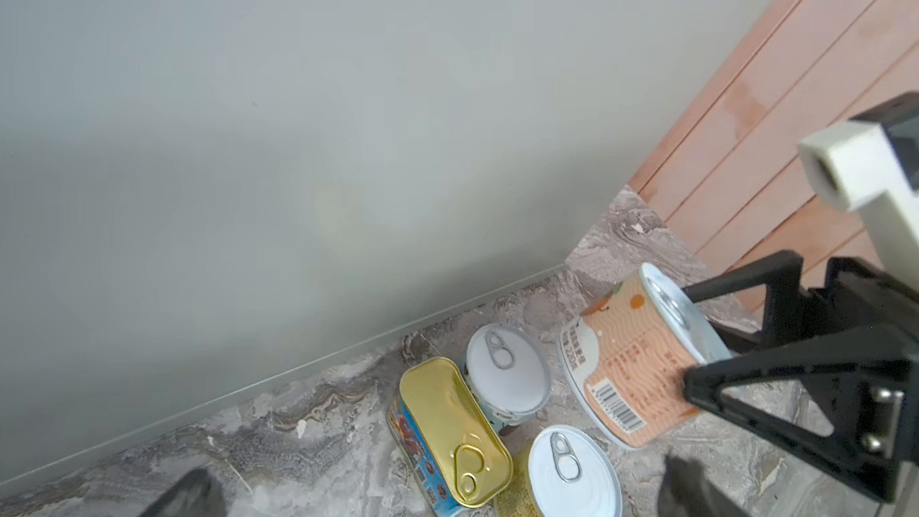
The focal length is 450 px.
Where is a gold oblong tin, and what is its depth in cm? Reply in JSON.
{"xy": [452, 428], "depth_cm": 33.2}
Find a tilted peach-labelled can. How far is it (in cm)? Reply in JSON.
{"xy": [632, 365], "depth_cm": 22.2}
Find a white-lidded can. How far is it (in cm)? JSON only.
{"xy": [508, 377], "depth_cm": 36.1}
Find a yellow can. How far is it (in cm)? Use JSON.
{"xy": [571, 484], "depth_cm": 32.3}
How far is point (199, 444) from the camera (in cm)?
31.6
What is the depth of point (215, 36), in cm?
14.4
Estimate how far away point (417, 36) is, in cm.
18.5
